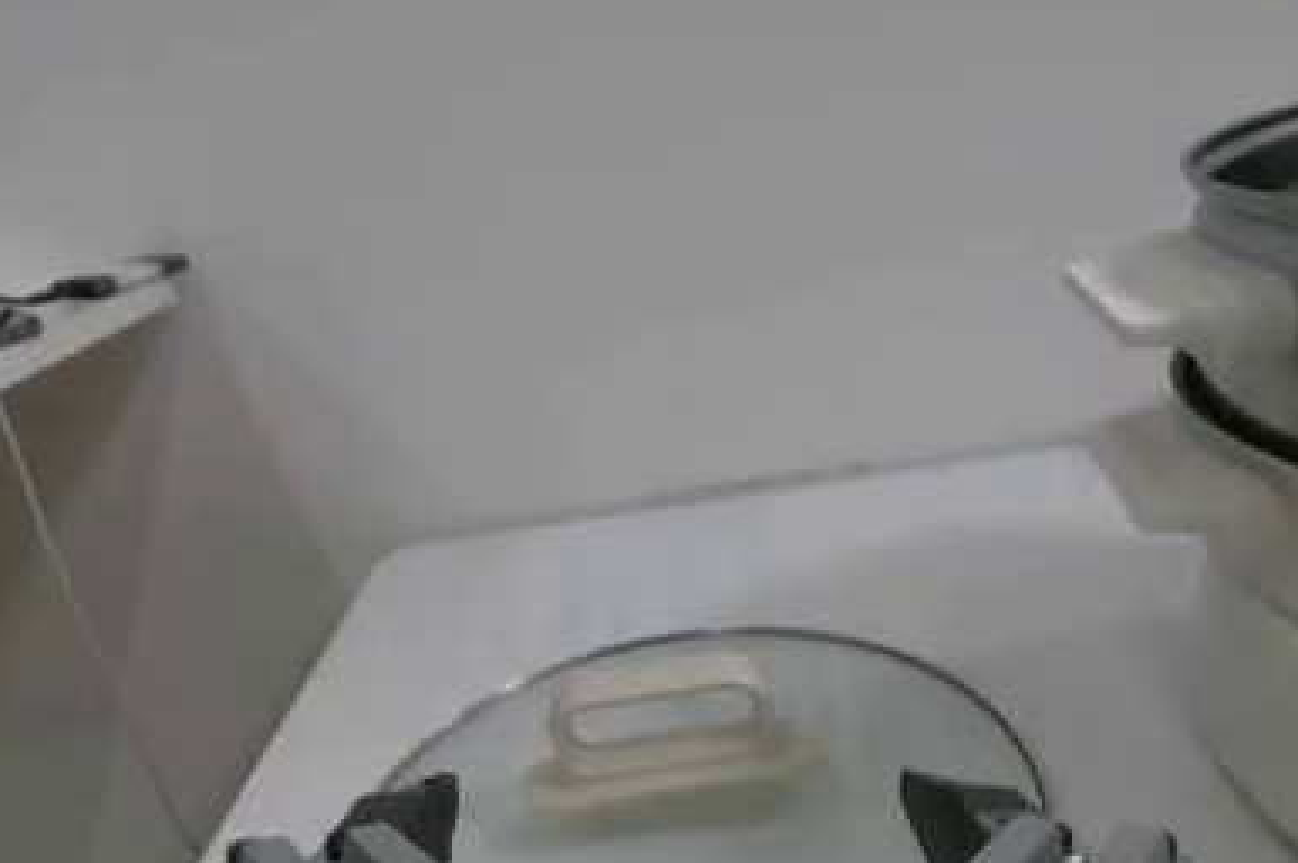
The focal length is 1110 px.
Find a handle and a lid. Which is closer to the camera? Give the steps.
Handle: pixel (1171, 291), depth ≈ 31.7 cm
Lid: pixel (686, 766), depth ≈ 42.9 cm
Compare the depths: 31.7 < 42.9
Answer: handle
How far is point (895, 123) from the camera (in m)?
0.656
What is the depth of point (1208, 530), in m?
0.333
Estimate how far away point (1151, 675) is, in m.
0.479
